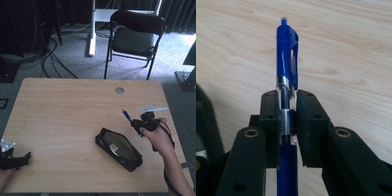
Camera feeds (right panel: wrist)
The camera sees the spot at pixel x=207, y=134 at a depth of 15.2 cm.
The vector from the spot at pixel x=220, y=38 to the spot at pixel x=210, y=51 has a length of 2.7 cm.
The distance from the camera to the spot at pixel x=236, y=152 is 6.0 cm.
